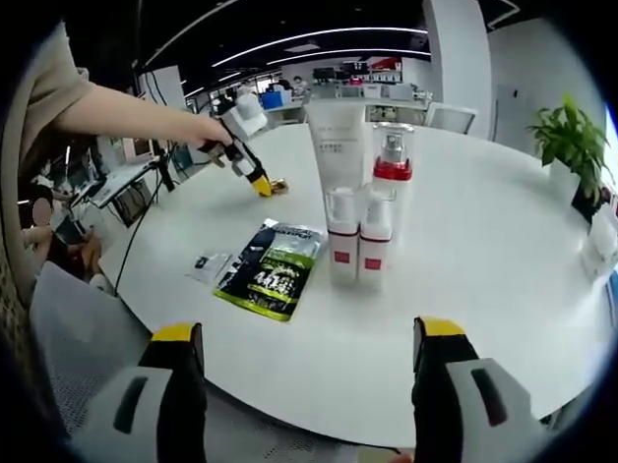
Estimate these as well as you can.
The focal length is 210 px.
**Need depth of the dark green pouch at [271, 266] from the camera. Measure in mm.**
270 millimetres.

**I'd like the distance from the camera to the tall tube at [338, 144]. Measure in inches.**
7.5 inches.

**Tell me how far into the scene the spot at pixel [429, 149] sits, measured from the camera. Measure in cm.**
57.2 centimetres.

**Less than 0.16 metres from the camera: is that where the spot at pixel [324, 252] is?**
No.

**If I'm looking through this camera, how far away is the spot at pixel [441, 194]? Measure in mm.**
361 millimetres.

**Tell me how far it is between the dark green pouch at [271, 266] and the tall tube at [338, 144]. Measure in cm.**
17.4 centimetres.

